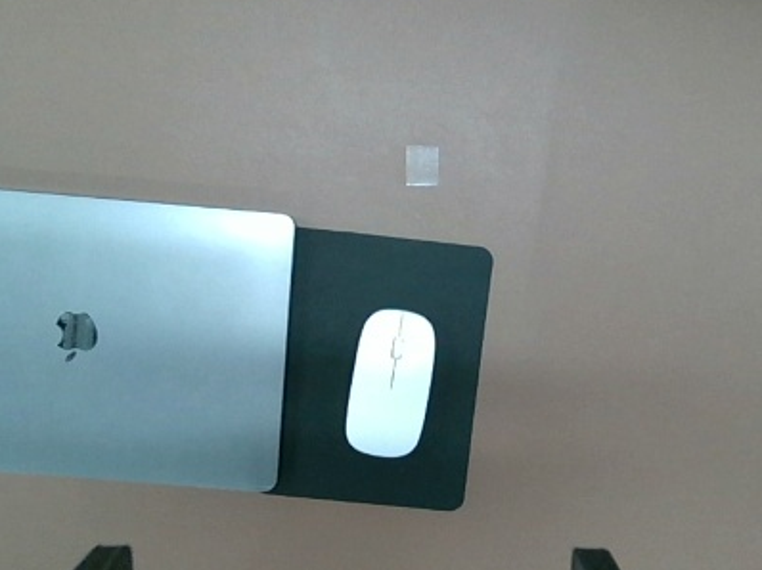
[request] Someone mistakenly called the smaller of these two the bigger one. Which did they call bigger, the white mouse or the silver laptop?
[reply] the white mouse
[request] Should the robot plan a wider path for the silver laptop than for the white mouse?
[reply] yes
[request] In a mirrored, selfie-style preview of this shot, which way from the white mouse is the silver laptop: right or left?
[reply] right
